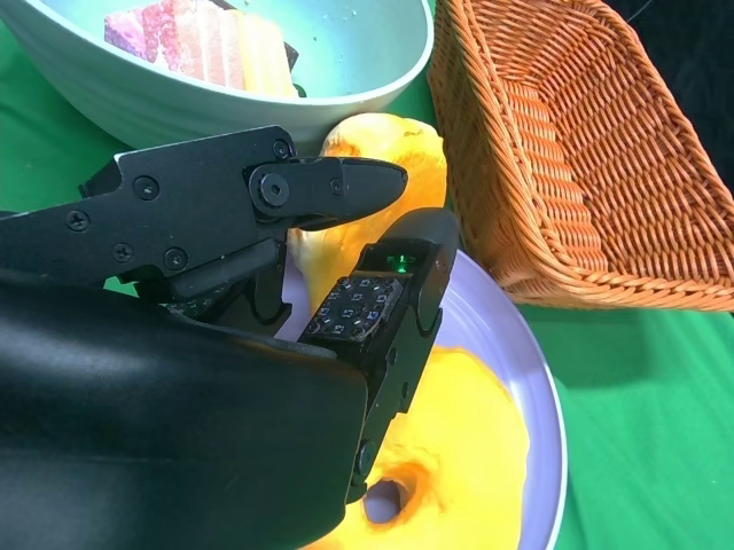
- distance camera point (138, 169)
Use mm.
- 90 mm.
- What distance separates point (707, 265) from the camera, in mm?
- 291 mm.
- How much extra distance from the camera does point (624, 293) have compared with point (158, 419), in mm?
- 141 mm.
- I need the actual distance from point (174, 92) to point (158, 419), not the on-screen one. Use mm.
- 120 mm.
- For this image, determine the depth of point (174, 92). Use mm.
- 147 mm.
